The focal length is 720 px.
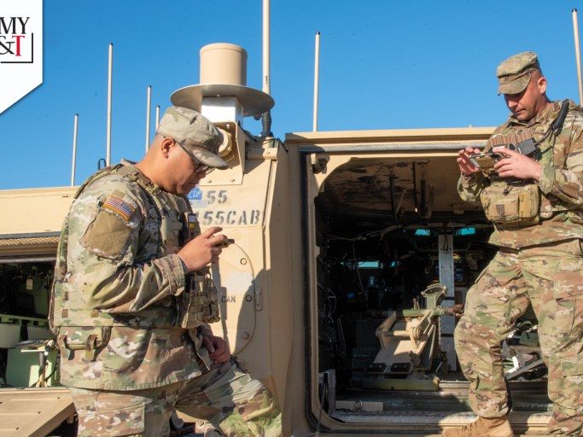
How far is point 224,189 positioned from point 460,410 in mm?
2234

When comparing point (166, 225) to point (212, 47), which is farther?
point (212, 47)

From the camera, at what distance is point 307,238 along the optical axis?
4500 millimetres

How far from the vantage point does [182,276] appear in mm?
2715

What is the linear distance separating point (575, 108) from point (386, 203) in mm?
3270

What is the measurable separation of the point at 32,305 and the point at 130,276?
159 inches

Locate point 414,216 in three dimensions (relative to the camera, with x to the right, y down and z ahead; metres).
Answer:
(1.25, -0.02, 7.27)

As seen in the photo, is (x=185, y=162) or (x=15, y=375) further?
(x=15, y=375)

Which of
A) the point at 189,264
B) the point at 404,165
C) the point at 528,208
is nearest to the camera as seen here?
the point at 189,264

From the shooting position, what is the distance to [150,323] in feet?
9.12

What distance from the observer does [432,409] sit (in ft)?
16.0

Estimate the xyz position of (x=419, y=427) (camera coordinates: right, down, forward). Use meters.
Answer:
(0.75, 1.22, 4.20)

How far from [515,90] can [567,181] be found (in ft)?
1.98

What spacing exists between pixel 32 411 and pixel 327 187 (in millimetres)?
3033

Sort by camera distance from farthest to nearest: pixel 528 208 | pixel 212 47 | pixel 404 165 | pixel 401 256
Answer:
pixel 401 256 → pixel 404 165 → pixel 212 47 → pixel 528 208

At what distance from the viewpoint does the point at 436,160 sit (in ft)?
18.1

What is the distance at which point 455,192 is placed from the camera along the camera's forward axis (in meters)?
6.48

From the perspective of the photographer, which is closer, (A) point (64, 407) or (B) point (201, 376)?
(B) point (201, 376)

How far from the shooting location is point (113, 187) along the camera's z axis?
9.07 ft

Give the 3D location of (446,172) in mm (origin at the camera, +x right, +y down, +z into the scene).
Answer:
(1281, -377, 5899)

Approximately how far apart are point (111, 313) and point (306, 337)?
1.96 meters

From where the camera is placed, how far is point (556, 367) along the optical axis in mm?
3570

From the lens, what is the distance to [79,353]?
274cm
